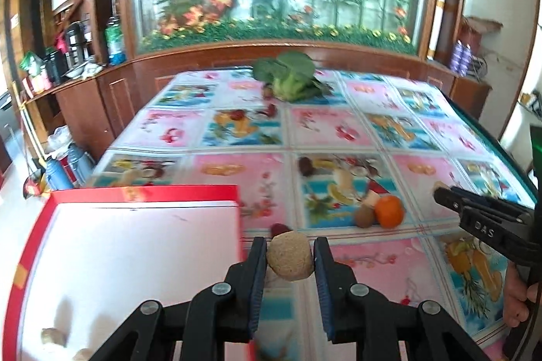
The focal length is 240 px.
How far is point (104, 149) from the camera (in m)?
1.220
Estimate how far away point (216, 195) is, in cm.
24.1
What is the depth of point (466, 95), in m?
1.176
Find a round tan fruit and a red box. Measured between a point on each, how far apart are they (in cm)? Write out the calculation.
Round tan fruit: at (290, 258), depth ≈ 11.1 cm
Red box: at (143, 195), depth ≈ 22.5 cm
Difference in the image plane ≈ 16.0 cm
Depth difference = 22.5 − 11.1 = 11.4 cm
Distance = √(difference in the image plane² + depth difference²) = √(16.0² + 11.4²) = 19.6 cm
